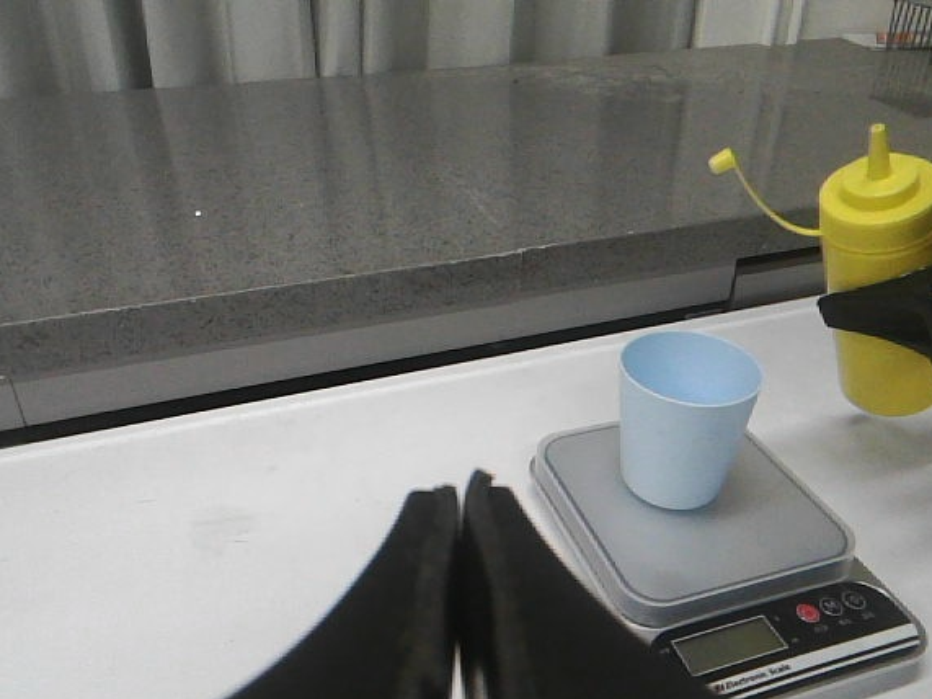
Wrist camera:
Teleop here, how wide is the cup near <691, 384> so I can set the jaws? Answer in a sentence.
I'd put it at 2.6 inches.
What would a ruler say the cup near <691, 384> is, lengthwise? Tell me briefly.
Looks like 4.0 inches.
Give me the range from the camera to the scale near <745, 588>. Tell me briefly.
Estimated at 16.4 inches.
